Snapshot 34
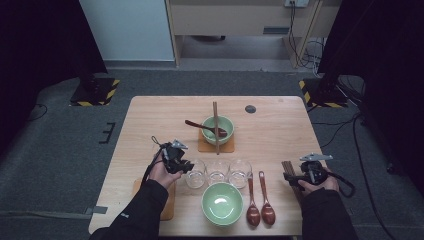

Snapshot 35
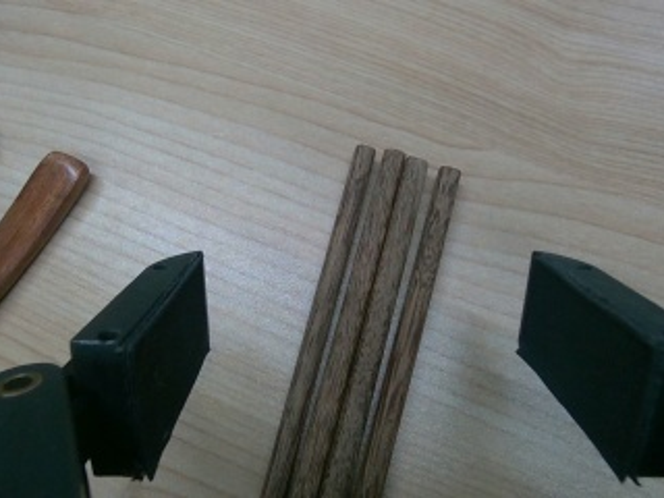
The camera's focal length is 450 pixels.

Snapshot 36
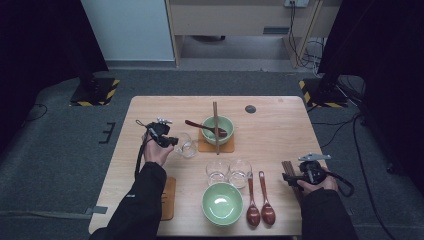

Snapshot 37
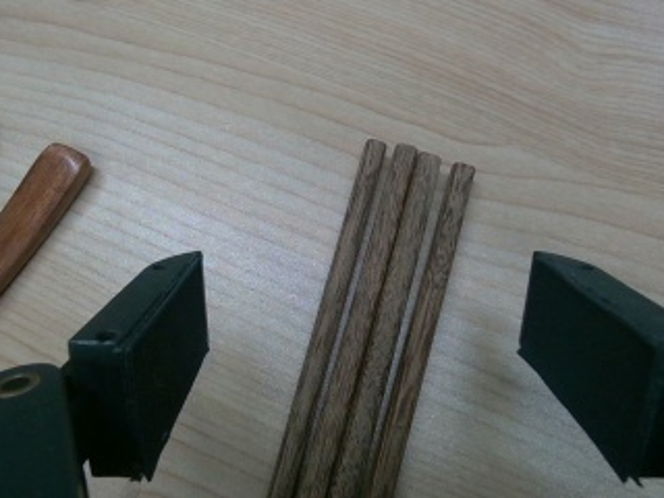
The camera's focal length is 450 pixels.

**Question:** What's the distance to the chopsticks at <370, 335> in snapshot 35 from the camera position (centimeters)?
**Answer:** The camera is 12 centimeters from the chopsticks at <370, 335> in snapshot 35.

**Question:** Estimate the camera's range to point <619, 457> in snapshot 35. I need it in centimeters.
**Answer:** 7 centimeters or so.

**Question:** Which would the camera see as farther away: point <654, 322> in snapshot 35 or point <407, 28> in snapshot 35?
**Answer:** Point <407, 28> in snapshot 35 is further.

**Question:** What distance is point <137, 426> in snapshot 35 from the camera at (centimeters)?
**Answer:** 6 centimeters, roughly.

